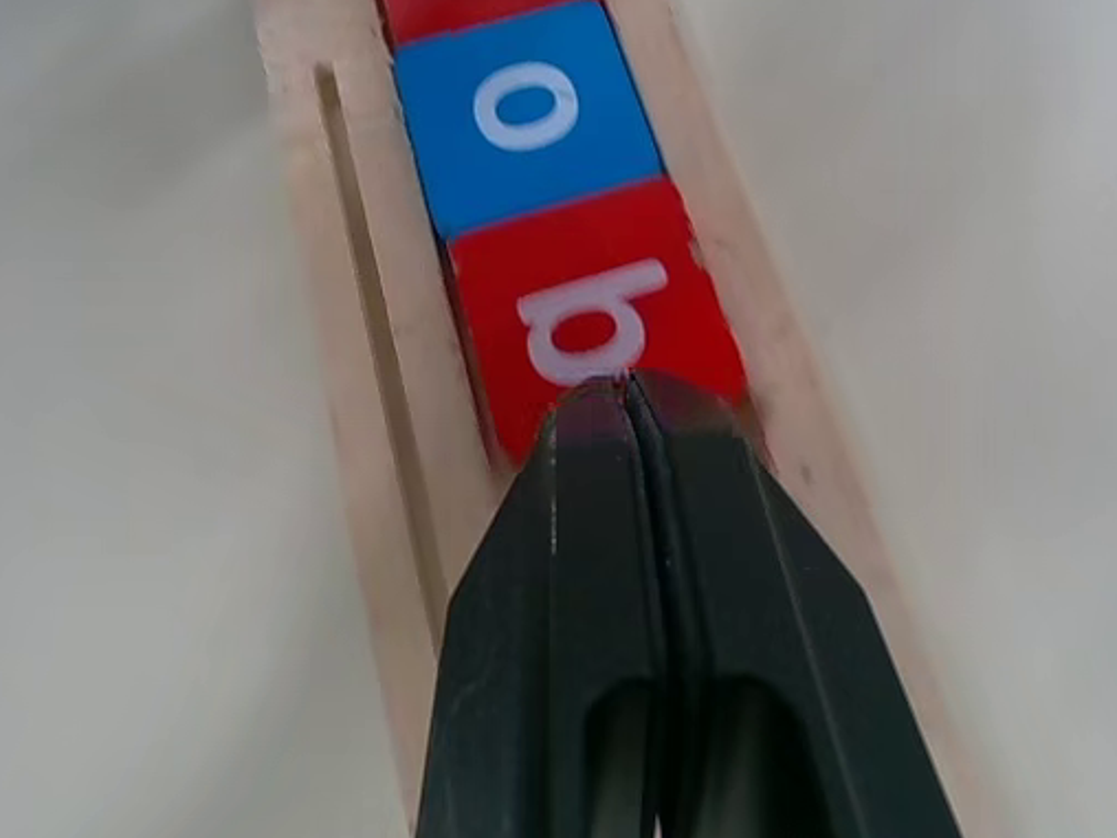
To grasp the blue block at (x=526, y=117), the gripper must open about 3cm.
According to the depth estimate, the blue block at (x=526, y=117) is 12cm from the camera.
